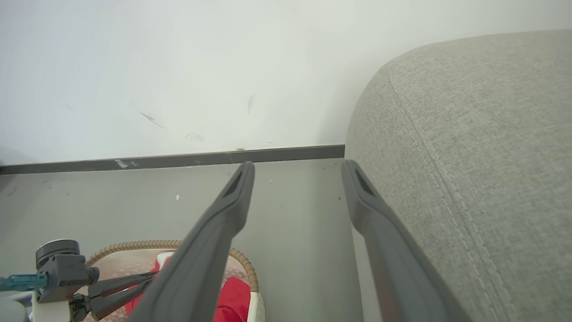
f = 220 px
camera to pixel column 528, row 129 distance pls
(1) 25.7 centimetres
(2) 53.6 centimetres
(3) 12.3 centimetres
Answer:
(3) 12.3 centimetres
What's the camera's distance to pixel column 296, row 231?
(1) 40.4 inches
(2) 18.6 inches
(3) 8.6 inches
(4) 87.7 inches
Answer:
(2) 18.6 inches
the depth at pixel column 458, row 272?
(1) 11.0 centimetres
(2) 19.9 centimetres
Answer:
(1) 11.0 centimetres
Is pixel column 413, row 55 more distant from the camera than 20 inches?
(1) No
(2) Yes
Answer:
(1) No
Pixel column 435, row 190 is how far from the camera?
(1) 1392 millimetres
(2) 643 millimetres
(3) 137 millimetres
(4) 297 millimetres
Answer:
(3) 137 millimetres
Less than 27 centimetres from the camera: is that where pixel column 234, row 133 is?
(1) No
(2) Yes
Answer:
(1) No
